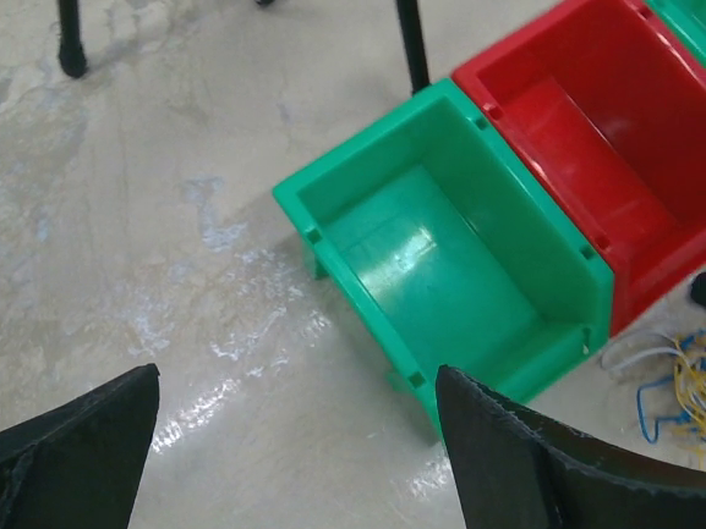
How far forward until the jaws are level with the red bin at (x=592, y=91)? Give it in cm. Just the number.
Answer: 23.9
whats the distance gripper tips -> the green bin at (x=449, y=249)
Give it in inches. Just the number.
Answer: 8.2
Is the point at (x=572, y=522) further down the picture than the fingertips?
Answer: yes
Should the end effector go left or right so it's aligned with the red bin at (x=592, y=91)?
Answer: right
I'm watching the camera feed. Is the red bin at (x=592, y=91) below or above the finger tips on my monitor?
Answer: above
